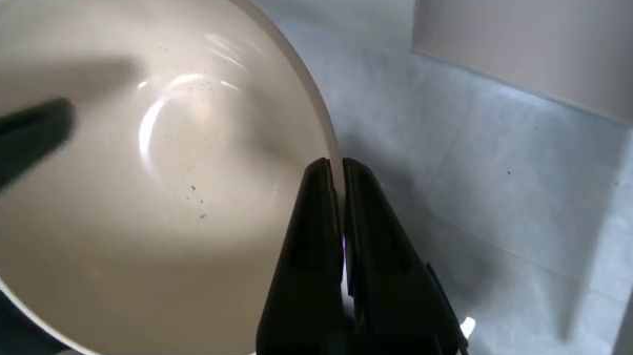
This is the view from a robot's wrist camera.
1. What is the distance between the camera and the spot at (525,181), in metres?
The camera is 0.628 metres from the spot at (525,181).
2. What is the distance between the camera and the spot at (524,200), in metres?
The camera is 0.630 metres from the spot at (524,200).
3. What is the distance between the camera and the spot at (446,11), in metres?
The camera is 0.524 metres from the spot at (446,11).
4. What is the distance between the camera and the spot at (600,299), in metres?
The camera is 0.604 metres from the spot at (600,299).
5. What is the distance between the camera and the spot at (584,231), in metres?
The camera is 0.608 metres from the spot at (584,231).
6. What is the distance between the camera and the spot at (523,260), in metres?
The camera is 0.633 metres from the spot at (523,260).
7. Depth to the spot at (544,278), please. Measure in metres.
Approximately 0.625 metres.
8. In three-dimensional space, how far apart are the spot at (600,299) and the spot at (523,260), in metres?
I get 0.136 metres.
